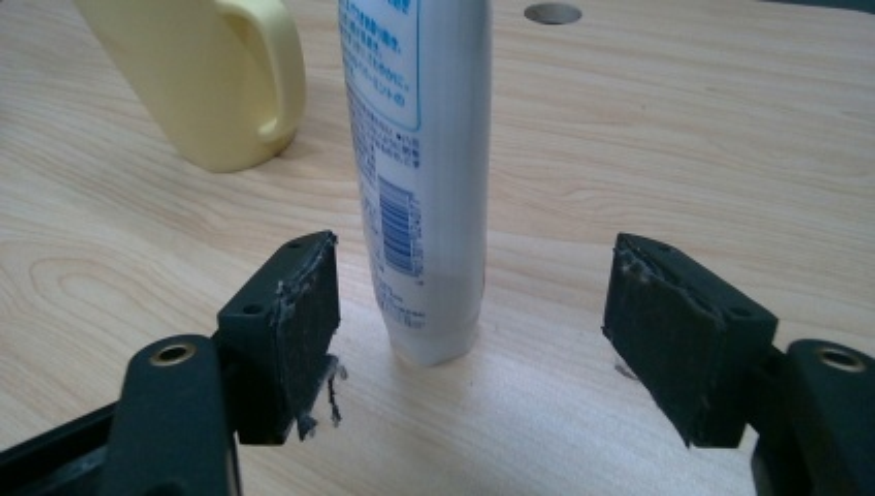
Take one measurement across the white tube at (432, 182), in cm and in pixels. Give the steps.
True size ≈ 3.4 cm
Edges: (360, 182), (488, 182)
Size in the image = 488 − 360 = 128 px
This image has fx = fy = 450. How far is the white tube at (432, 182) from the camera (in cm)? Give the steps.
Distance = focal length × true size ÷ size in the image = 450 × 3.4 ÷ 128 = 12.0 cm
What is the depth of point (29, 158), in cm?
27.5
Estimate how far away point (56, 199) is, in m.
0.25
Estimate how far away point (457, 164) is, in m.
0.11
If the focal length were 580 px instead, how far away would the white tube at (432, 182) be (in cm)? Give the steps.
Distance = focal length × true size ÷ size in the image = 580 × 3.4 ÷ 128 = 15.4 cm
